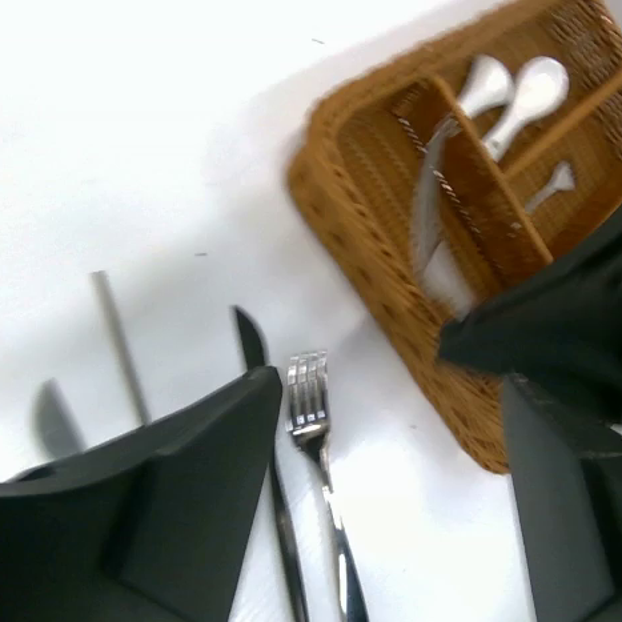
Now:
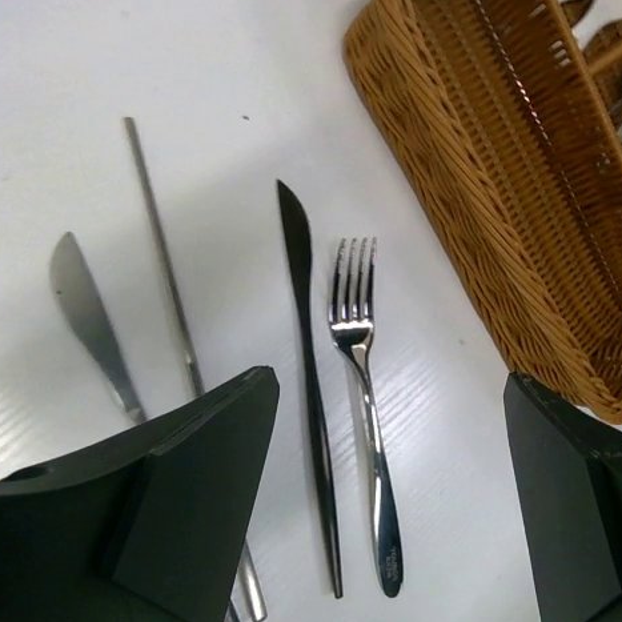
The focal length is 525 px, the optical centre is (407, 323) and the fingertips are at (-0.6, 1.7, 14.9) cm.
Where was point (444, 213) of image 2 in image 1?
[387, 317]
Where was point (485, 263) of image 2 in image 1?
[427, 357]
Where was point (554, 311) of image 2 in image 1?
[484, 390]
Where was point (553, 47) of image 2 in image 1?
[472, 159]
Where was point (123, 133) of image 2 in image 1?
[92, 287]
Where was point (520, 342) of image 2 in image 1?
[465, 422]
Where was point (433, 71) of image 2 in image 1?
[362, 206]
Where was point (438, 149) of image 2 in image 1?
[373, 269]
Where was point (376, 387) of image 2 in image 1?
[335, 478]
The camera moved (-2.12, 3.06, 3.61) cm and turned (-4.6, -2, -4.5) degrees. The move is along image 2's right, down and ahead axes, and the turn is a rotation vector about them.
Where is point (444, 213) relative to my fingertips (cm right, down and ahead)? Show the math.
Same point in image 1: (387, 317)
Lens distortion: small
Without the rotation = (387, 317) rotated by (4.6, 2, 4.5) degrees = (407, 274)
Shift in y = 274 - 213 = 61 px
Pixels from centre = 274 - 323 = -49 px
Depth = (focal length * move down - pixels from centre * move ahead) / shift = (525 * 3.06 - (-49) * 3.61) / 61 = (1606.5 - (-176.89)) / 61 = 1783.39 / 61 = 29.2 cm
Right of the camera = (x - centre x) * depth / focal length = (444 - 407) * 29.2 / 525 = 2.1 cm
Down from the camera = (y - centre y) * depth / focal length = (213 - 323) * 29.2 / 525 = -6.1 cm
From the fingertips = (right, down, depth) - fingertips = (2.1, -6.1, 29.2) - (-0.6, 1.7, 14.9) = (2.7, -7.8, 14.3) cm
If I closed now, would that point be between the fingertips? no
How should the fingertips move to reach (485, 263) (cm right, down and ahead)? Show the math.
Same point in image 1: (427, 357)
Lens distortion: small
Without the rotation = (427, 357) rotated by (4.6, 2, 4.5) degrees = (444, 317)
Shift in y = 317 - 263 = 54 px
Pixels from centre = 317 - 323 = -6 px
Depth = (focal length * move down - pixels from centre * move ahead) / shift = (525 * 3.06 - (-6) * 3.61) / 54 = (1606.5 - (-21.66)) / 54 = 1628.16 / 54 = 30.2 cm
Right of the camera = (x - centre x) * depth / focal length = (485 - 407) * 30.2 / 525 = 4.5 cm
Down from the camera = (y - centre y) * depth / focal length = (263 - 323) * 30.2 / 525 = -3.5 cm
From the fingertips = (right, down, depth) - fingertips = (4.5, -3.5, 30.2) - (-0.6, 1.7, 14.9) = (5.1, -5.2, 15.3) cm
If I closed now, would that point be between the fingertips? no
